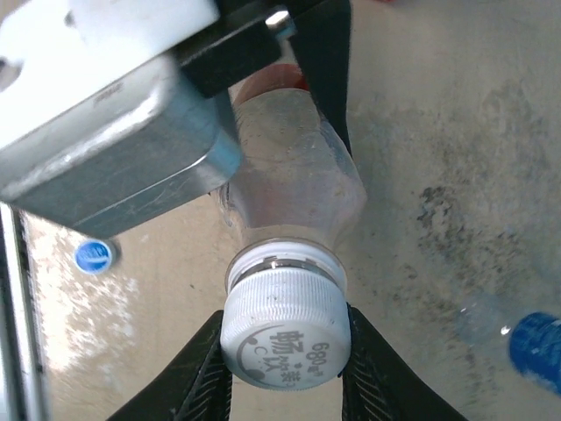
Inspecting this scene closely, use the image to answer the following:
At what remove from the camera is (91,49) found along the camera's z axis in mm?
53

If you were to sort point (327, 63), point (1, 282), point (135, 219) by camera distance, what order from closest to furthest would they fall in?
point (135, 219) < point (327, 63) < point (1, 282)

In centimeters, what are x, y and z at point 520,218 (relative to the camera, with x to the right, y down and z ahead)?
(29.1, 1.2, 41.2)

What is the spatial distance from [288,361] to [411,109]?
0.353 meters

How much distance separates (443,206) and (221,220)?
247 millimetres

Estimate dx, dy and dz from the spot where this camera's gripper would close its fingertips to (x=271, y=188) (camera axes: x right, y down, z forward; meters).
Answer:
(-0.005, -0.039, 0.018)

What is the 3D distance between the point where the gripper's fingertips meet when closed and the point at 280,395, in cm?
28.4

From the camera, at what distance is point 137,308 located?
30.0 centimetres

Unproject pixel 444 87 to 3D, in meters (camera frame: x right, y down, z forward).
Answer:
(0.183, -0.135, 0.380)

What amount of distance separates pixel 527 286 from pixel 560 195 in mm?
124

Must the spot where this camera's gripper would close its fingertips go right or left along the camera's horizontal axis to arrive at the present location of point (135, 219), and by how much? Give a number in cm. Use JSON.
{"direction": "left", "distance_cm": 3.2}

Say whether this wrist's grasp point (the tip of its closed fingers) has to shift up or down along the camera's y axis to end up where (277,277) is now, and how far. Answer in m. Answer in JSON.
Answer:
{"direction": "up", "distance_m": 0.017}

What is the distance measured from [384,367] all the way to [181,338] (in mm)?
284

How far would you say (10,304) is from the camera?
0.277 m

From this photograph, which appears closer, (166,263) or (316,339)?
(316,339)

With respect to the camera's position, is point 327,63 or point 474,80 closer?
point 327,63

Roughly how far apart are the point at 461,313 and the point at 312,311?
388mm

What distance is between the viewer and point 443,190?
0.382m

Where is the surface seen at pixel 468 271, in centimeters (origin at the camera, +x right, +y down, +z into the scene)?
(21.6, 7.2, 39.3)

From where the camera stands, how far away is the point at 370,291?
0.360 metres

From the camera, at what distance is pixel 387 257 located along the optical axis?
0.365 m

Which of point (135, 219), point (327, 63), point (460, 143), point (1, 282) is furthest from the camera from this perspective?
point (460, 143)

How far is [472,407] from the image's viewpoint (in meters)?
0.398

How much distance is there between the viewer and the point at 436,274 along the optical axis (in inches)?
15.02

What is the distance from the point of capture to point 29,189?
0.058m

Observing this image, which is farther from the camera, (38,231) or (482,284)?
(482,284)

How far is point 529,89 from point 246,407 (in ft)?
1.619
